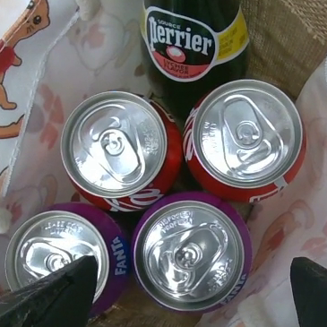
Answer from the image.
> How far ahead, along the approach direction, is the green Perrier bottle near <193, 36> from the gripper fingers? A rough figure will do. Write numbers in words.
nine centimetres
